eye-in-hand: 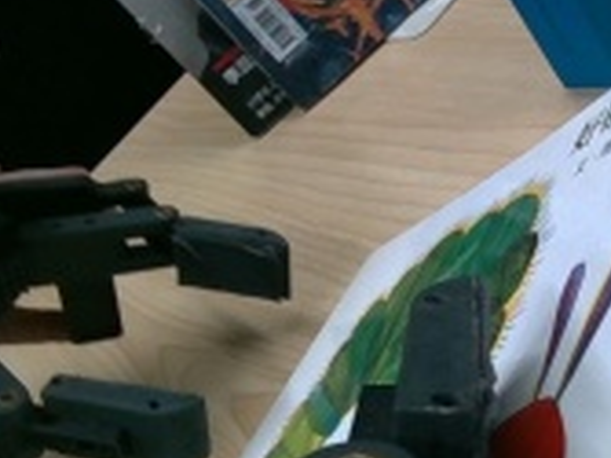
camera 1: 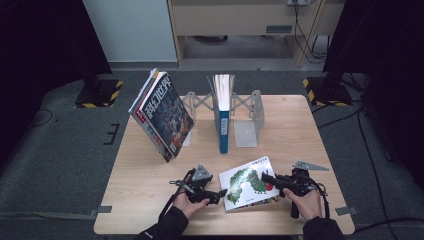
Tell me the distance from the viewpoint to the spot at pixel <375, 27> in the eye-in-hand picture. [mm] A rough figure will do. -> 411 millimeters
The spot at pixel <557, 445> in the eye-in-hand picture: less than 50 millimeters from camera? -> no
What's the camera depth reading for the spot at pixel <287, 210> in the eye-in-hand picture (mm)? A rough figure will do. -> 356 millimeters
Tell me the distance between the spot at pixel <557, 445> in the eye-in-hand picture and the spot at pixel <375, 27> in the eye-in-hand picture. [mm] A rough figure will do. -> 352 millimeters
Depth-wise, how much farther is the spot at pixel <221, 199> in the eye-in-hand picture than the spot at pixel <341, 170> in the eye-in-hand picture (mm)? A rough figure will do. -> 68 millimeters
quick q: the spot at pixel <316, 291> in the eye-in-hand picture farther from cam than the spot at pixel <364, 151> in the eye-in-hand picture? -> no
